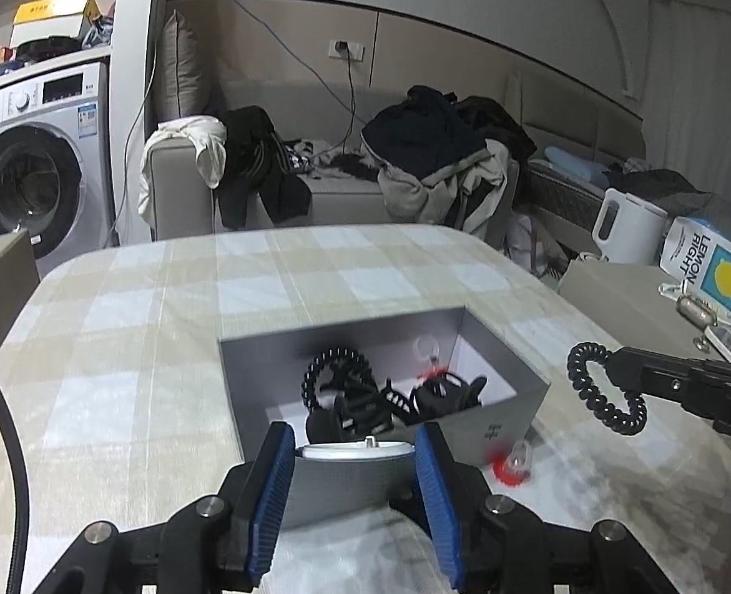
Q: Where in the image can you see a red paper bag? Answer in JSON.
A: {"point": null}
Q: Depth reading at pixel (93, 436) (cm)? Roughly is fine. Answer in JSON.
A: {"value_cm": 20}
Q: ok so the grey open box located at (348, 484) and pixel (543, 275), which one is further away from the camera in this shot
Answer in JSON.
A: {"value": "pixel (543, 275)"}
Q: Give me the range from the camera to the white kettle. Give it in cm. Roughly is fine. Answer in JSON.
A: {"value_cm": 81}
